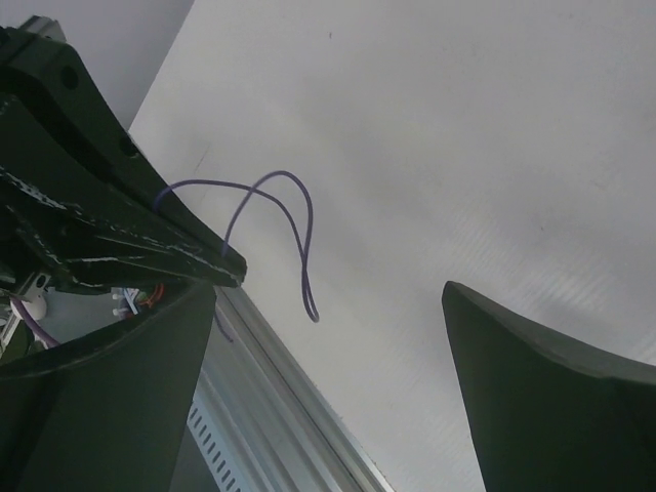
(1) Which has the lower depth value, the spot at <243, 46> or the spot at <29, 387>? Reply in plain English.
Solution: The spot at <29, 387> is in front.
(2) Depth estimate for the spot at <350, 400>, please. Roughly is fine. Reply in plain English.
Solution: I'd say 34 cm.
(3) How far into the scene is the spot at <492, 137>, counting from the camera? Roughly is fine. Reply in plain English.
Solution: It's roughly 31 cm from the lens.
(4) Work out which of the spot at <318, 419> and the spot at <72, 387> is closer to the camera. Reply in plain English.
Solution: The spot at <72, 387>, I think.
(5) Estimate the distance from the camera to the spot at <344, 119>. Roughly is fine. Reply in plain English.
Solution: About 39 cm from the camera.
